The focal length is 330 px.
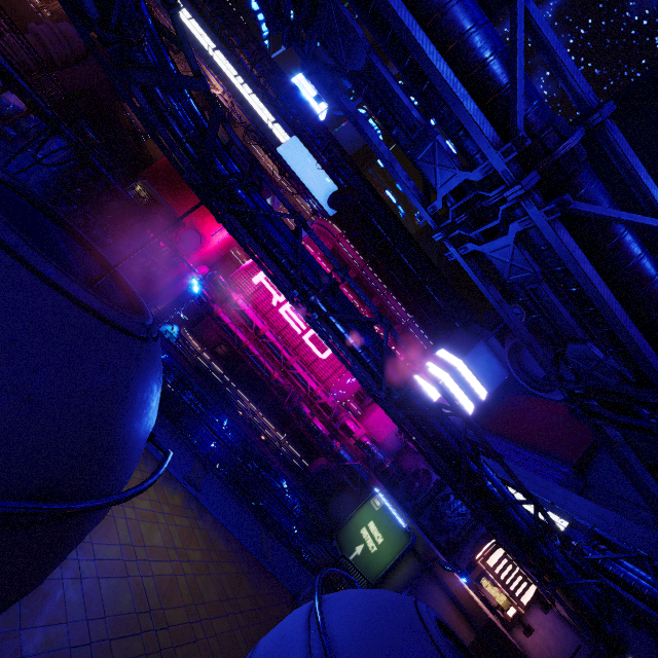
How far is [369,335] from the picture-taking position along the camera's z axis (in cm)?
1361

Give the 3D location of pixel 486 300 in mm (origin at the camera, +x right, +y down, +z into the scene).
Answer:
(36456, -6531, 76000)

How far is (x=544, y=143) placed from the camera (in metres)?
5.13

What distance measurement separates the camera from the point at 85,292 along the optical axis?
4.29 meters

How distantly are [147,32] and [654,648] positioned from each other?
97.5 ft

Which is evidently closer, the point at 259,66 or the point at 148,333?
the point at 148,333

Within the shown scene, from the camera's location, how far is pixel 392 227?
172 feet

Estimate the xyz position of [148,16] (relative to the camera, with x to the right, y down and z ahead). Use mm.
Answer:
(-5142, -8892, 9375)

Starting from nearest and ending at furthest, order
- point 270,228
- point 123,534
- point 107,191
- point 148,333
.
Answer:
point 148,333 < point 123,534 < point 270,228 < point 107,191

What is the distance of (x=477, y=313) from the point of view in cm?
7538

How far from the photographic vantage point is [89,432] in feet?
13.6

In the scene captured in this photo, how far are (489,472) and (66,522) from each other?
15.4 m

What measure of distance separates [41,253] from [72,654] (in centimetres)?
739

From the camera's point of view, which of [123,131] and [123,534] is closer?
[123,534]

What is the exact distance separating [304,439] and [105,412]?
136ft

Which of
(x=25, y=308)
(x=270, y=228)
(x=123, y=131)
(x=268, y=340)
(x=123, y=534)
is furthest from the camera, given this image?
(x=123, y=131)

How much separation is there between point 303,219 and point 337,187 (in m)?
43.1

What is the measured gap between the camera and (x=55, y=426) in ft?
12.2

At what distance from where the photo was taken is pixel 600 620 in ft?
46.9

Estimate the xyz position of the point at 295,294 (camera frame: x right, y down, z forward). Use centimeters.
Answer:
(-122, -126, 1202)

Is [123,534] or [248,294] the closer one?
[123,534]

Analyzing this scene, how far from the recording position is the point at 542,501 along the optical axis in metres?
20.1

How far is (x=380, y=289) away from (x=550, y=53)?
40.3 metres
